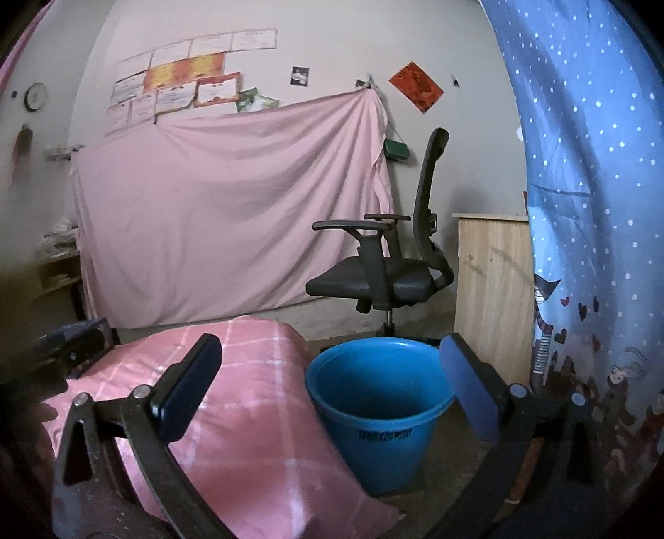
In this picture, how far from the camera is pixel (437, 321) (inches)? Around 59.1in.
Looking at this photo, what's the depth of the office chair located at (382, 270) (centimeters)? The office chair located at (382, 270) sits about 70.5cm away.
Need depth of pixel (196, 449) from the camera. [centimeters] The camera is 18.5cm from pixel (196, 449).
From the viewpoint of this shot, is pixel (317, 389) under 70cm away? yep
